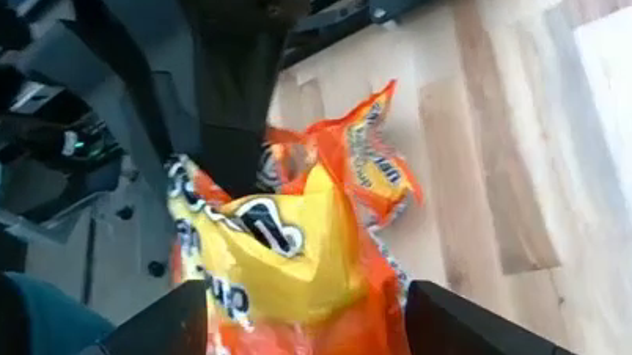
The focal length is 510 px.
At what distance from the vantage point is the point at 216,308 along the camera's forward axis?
0.114 metres

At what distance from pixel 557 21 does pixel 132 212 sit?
6.615ft

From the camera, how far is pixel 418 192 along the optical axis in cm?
43.6

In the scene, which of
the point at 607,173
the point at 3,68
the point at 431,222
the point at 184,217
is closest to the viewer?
the point at 184,217

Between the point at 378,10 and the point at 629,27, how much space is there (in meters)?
0.215

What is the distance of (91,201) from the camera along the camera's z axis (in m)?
1.559

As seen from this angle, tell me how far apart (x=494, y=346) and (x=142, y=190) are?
87.97 inches

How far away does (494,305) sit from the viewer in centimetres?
39.3

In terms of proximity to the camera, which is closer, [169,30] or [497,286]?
[169,30]

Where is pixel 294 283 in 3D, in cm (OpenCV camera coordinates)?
(-0.4, 2.1, 10.1)

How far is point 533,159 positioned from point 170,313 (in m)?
0.388

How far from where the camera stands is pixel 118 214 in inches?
87.75

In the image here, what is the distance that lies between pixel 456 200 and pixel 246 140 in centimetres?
32.4

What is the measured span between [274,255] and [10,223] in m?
1.585

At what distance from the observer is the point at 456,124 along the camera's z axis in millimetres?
466

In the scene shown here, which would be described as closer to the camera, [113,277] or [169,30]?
[169,30]

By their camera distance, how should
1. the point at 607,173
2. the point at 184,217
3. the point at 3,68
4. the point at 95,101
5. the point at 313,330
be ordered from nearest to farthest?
the point at 313,330 < the point at 184,217 < the point at 95,101 < the point at 3,68 < the point at 607,173

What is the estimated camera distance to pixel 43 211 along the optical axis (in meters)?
1.443

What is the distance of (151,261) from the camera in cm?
199.2

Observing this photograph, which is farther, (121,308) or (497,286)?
(121,308)

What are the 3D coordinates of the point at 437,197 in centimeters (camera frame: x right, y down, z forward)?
(10.3, 1.8, 45.1)

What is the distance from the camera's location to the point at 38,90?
19.3cm

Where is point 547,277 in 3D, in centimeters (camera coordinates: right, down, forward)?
(16.7, 7.3, 38.0)
